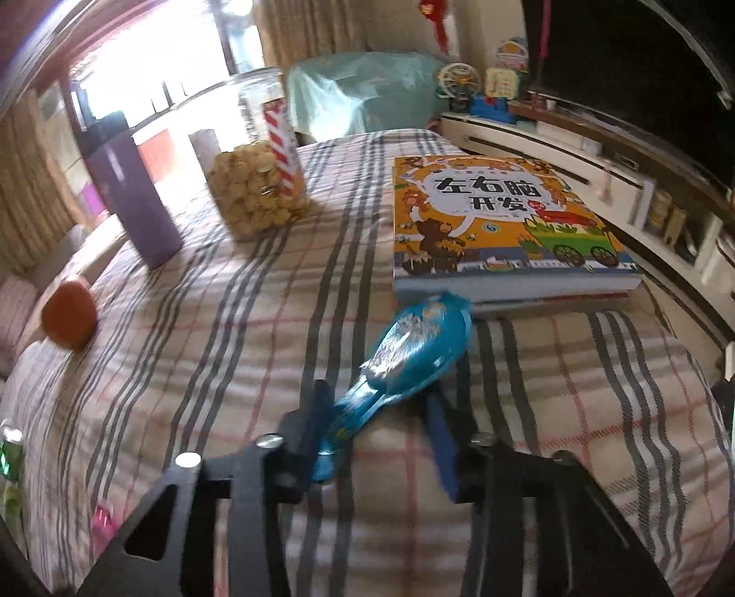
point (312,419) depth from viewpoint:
3.4 inches
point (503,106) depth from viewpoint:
40.6 inches
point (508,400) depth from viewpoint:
4.2 inches
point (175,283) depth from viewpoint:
8.8 inches
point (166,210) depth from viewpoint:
9.7 inches
